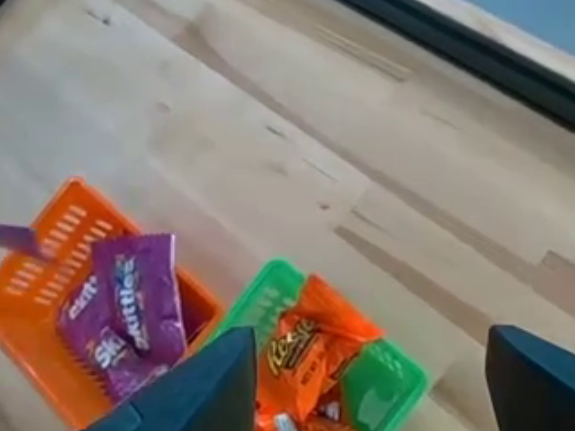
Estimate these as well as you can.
The left/right displacement of the purple candy packet at 133,264 relative to the tool tip is 13.3 cm to the left.
In the pointing direction, the distance still to close between the jaws and the bright green square plastic bucket at 385,381 is 18.9 cm.
Relative to the end effector, the orange bucket at 18,300 falls on the left.
